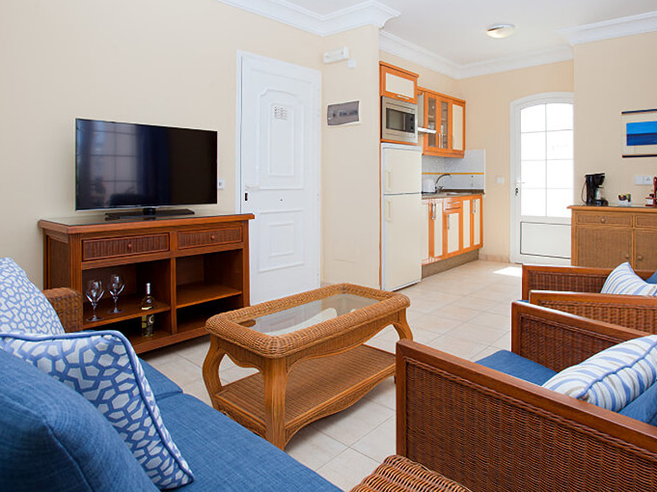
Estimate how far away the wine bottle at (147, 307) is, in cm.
299.8
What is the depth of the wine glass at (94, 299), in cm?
273.6
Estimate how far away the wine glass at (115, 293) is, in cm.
288.3
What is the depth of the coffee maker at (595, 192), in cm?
485.9
